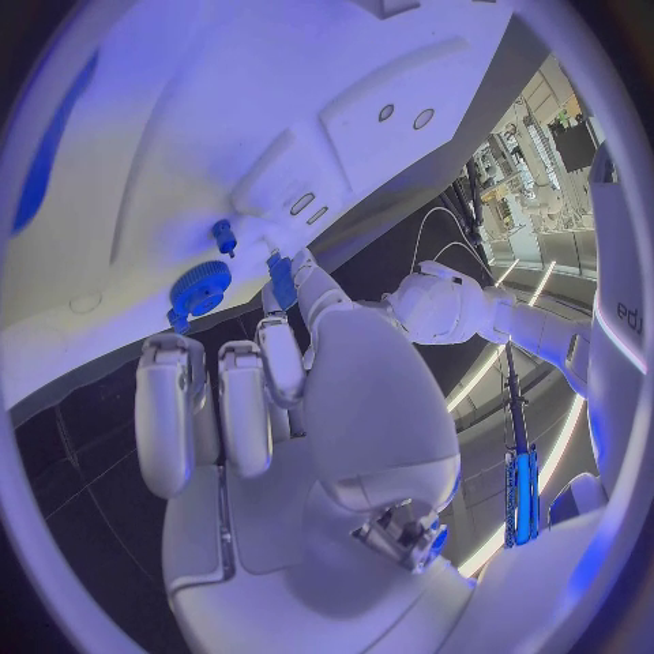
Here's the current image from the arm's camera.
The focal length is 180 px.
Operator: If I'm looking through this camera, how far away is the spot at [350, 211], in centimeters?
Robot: 24.3 cm.
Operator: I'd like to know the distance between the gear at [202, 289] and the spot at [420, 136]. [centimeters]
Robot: 23.8 cm.
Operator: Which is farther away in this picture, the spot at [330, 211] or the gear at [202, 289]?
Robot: The spot at [330, 211].
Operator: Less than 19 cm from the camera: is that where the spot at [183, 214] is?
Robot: Yes.
